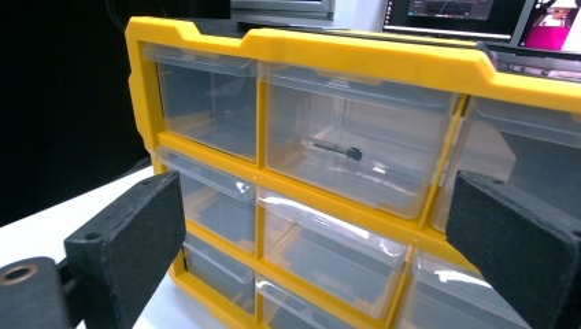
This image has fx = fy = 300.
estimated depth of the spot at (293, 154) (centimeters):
21
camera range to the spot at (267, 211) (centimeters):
25
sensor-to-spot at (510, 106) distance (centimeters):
13
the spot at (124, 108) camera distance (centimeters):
140
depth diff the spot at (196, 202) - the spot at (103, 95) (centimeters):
-101
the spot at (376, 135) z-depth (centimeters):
18
